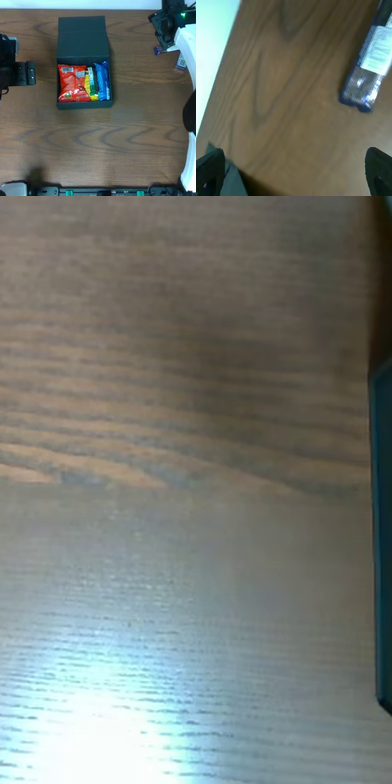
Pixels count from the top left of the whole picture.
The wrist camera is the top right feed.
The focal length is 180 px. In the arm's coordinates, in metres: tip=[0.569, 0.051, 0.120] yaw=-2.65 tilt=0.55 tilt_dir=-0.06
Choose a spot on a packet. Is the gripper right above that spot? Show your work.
Packet: pixel (373, 60)
Where the gripper would land: (344, 113)
Error right in the picture ≈ 0.029 m
Error up in the picture ≈ 0.059 m
Picture right, in the arm's axes = (cos(yaw), sin(yaw)) = (cos(-2.65), sin(-2.65)) = (-0.882, -0.472)
Picture up, in the arm's axes = (-sin(yaw), cos(yaw)) = (0.472, -0.882)
Move = error right · picture right + error up · picture up = 0.029 · (-0.882, -0.472) + 0.059 · (0.472, -0.882) = (0.002, -0.066) m
New position = tip + move = (0.569, 0.051) + (0.002, -0.066) = (0.571, -0.015) m
Distance to move = √(0.002² + (-0.066)²) = 0.066 m
Lined up (within 0.02 m)? 0.066 ≥ 0.02, so no
